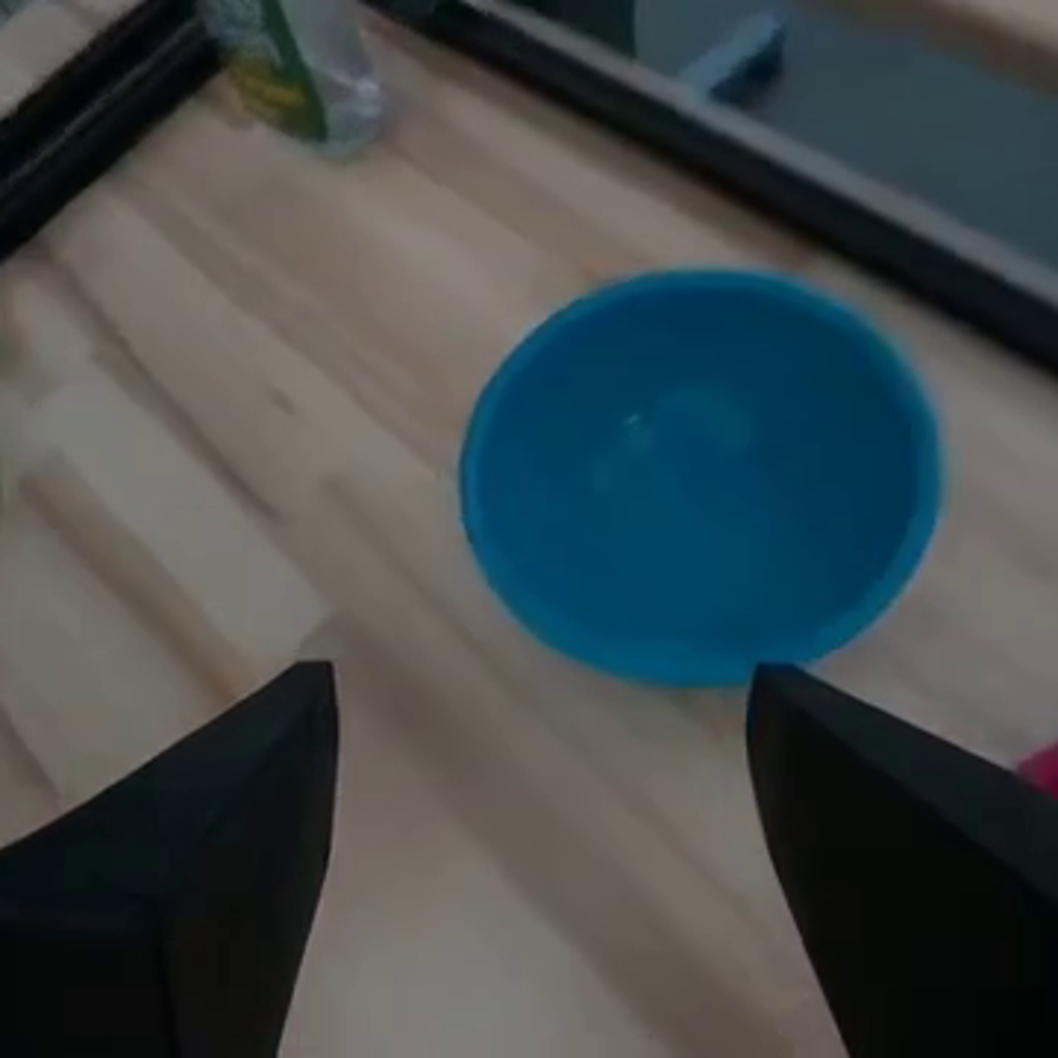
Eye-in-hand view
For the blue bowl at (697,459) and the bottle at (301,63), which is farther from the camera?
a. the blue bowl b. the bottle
b.
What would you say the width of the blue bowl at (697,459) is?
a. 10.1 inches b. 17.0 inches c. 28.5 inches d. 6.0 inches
d.
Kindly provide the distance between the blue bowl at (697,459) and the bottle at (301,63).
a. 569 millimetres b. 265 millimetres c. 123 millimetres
b.
